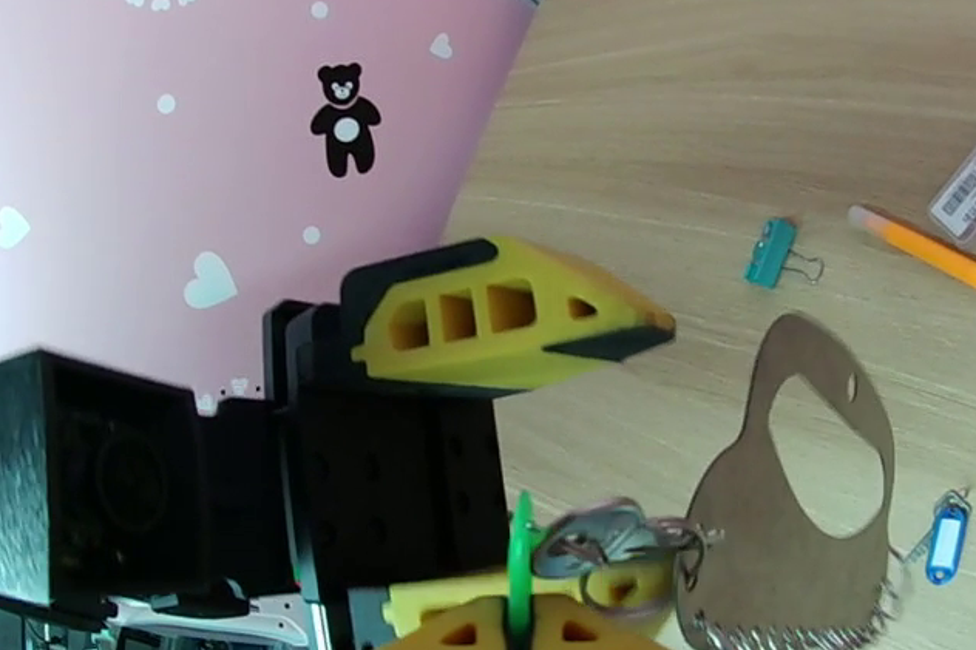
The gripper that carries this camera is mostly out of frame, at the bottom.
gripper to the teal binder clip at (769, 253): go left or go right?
Right.

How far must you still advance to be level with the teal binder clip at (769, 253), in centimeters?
36.9 cm.

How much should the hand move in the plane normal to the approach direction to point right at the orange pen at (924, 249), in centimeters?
27.3 cm to the right, then 5.2 cm down.

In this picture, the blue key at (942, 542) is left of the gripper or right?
Right.

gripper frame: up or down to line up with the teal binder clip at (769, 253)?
Down.

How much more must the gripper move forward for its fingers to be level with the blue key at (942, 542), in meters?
0.144 m.

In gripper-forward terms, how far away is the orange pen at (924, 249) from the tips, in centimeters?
28.5 cm.

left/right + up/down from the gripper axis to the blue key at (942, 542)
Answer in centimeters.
25.6 cm to the right, then 18.1 cm down.

